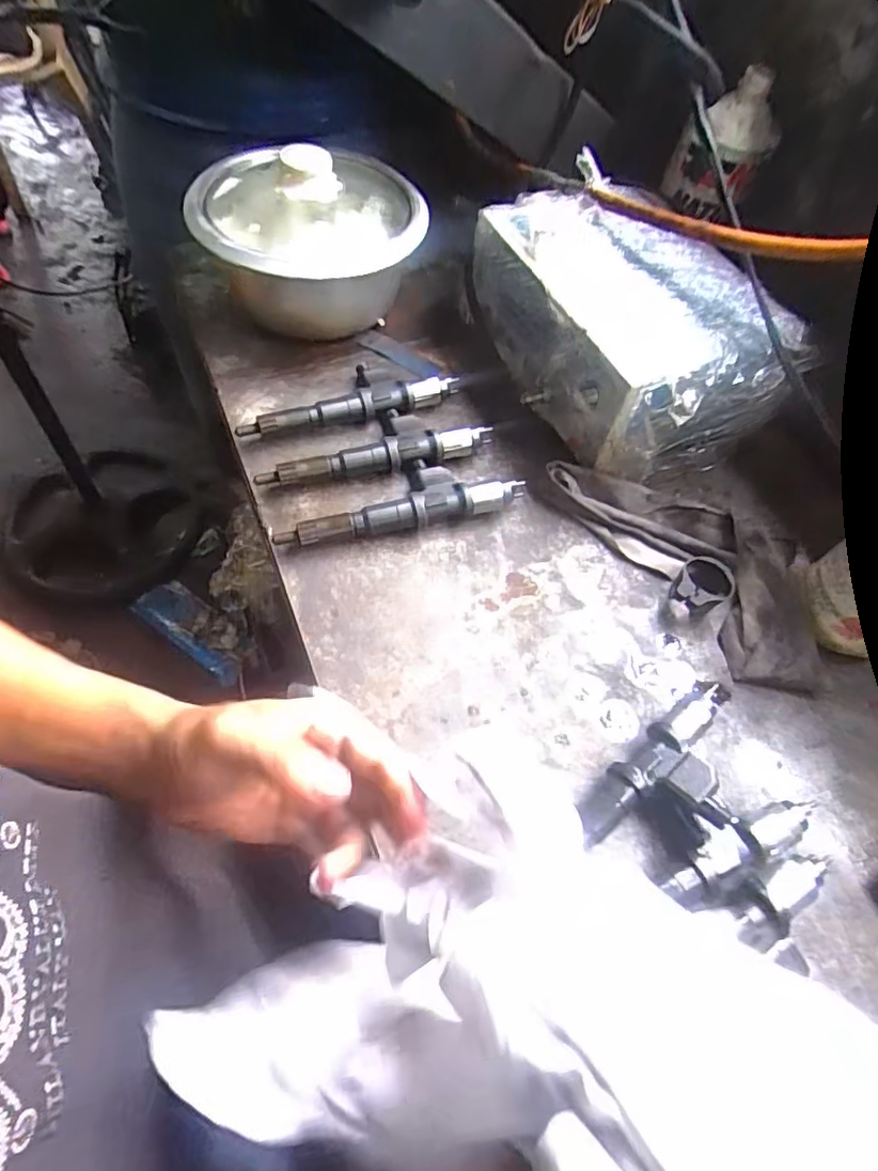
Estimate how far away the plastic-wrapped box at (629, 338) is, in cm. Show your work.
Edges: (487, 334), (768, 334)
True size ≈ 26.7 cm
Size in pixels = 768 - 487 = 281 px
Focal length ≈ 600 px
Distance = focal length · true size / size in pixels = 600 · 26.7 / 281 = 57.0 cm
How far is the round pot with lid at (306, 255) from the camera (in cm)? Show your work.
Edges: (182, 218), (430, 218)
True size ≈ 24.5 cm
Size in pixels = 430 - 182 = 248 px
Distance = focal length · true size / size in pixels = 600 · 24.5 / 248 = 59.3 cm
